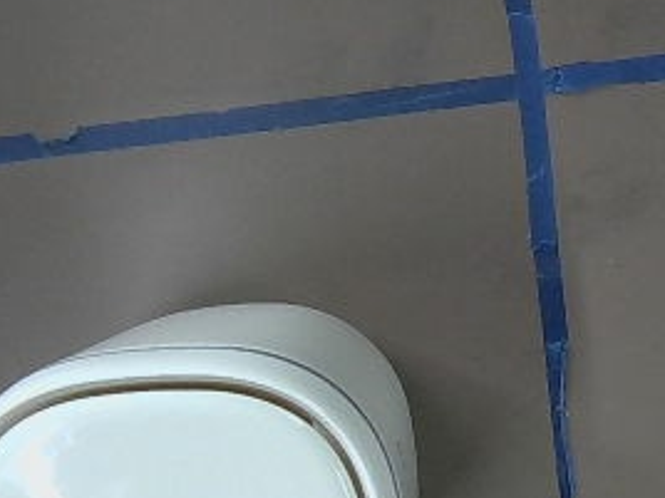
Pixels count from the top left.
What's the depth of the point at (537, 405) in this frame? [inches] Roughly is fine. Maybe 18 in.
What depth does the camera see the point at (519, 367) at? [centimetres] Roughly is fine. I'd estimate 45 cm.
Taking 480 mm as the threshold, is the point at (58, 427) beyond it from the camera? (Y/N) N
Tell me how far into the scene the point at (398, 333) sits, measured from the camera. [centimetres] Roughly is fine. Roughly 45 cm.
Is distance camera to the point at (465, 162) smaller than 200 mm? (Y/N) N
